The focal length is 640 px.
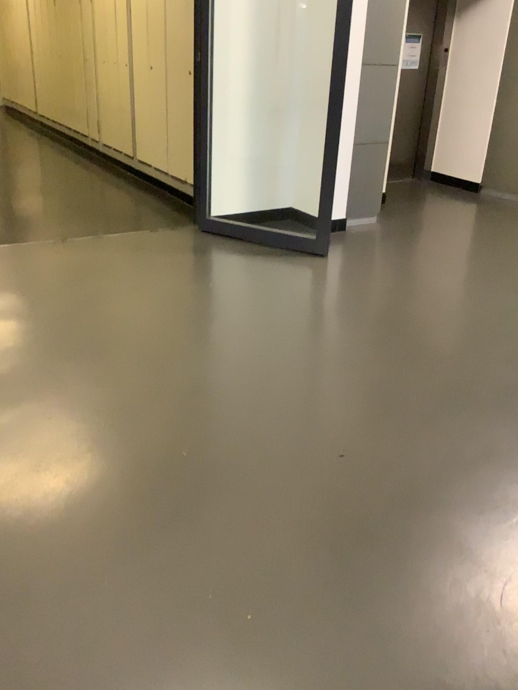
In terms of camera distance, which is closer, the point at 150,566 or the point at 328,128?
the point at 150,566

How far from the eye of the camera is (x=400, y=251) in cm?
412

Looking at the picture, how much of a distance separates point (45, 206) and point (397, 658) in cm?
418

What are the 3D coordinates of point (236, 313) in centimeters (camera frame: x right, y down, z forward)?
(-11, -15, 306)

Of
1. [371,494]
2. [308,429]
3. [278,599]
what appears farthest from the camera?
[308,429]

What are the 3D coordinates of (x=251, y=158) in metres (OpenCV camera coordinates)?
(-0.05, -1.31, 4.43)

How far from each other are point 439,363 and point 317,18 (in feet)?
9.20

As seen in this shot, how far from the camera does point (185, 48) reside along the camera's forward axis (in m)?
4.62

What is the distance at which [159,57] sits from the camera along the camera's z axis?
190 inches

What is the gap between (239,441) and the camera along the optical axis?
2.10m

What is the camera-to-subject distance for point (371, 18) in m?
3.99

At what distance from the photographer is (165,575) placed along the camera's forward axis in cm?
156

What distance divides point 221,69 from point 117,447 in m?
2.92

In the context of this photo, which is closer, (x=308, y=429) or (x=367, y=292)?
(x=308, y=429)

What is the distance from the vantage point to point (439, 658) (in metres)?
1.39

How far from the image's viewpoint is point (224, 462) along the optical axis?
2.00m

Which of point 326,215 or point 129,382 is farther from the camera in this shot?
point 326,215

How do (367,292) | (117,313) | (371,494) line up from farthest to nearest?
(367,292)
(117,313)
(371,494)

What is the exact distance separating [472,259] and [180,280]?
185 centimetres

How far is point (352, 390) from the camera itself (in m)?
2.42

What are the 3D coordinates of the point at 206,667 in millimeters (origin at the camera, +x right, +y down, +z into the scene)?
(-108, 668, 1338)

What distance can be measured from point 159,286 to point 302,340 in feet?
3.11

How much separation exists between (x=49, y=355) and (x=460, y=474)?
163 centimetres
